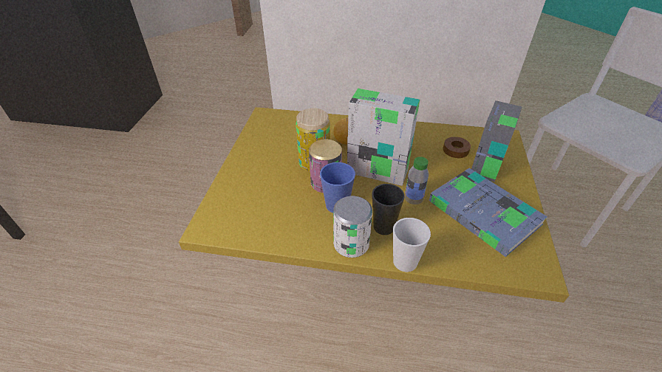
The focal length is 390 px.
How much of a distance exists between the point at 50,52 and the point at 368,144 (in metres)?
2.109

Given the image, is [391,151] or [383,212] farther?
[391,151]

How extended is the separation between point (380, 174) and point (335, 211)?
0.808 ft

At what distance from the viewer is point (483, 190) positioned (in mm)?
895

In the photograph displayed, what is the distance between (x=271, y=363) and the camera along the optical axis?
1401 millimetres

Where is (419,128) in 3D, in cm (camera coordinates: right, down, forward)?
(25.2, -16.6, 111.8)

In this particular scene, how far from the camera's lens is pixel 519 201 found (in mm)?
868

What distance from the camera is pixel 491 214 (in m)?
0.842

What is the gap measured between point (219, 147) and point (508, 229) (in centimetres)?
185.1

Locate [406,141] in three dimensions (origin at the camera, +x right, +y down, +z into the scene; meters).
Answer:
(0.165, -0.098, 0.854)

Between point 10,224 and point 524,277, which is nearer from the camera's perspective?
point 524,277

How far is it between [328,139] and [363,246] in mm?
290

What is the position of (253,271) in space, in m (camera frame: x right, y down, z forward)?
(-0.335, 0.370, 1.682)

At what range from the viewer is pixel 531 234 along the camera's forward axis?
83.2cm

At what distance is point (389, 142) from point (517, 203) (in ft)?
1.025

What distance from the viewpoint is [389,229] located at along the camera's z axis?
820mm

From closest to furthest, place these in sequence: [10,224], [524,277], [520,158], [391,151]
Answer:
[524,277] → [391,151] → [520,158] → [10,224]

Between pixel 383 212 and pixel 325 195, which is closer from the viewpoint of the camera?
pixel 383 212

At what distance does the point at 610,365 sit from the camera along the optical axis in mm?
1387

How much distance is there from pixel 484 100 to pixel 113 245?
1676 millimetres

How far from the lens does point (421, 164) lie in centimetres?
83.1

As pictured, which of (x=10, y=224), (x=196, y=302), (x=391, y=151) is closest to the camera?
(x=391, y=151)

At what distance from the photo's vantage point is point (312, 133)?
895 millimetres
